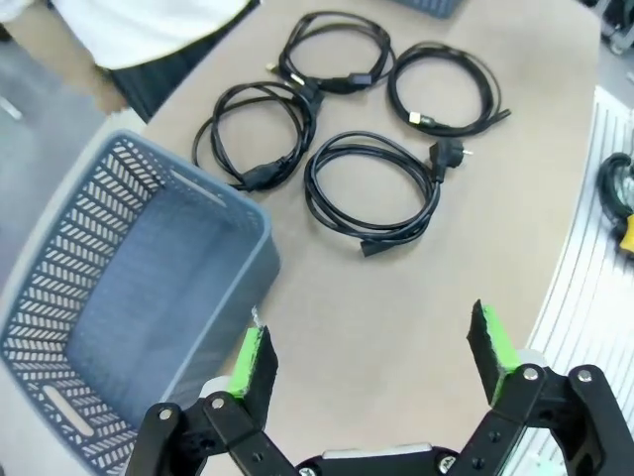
Tell me the distance between point (512, 375) and point (262, 314).
A: 33 centimeters B: 19 centimeters
A
Which is closer to the camera if you compare point (262, 314) and point (29, 131)?
A: point (29, 131) B: point (262, 314)
B
Which is at less depth: point (283, 383) or point (512, 375)?
A: point (283, 383) B: point (512, 375)
B
How far into the scene is point (326, 183), counting from the camera?
A: 62 centimeters B: 87 centimeters C: 44 centimeters
C
State how much farther from the camera point (566, 26) is than point (553, 205).
A: 14 centimeters B: 9 centimeters
B
If you stretched a string from point (326, 183) straight to point (283, 383), how long would it be?
A: 24 centimeters B: 113 centimeters C: 52 centimeters
A
Judging from the image, how far is point (29, 131) from point (566, 26)?
A: 79 centimeters B: 147 centimeters C: 506 centimeters D: 272 centimeters
D
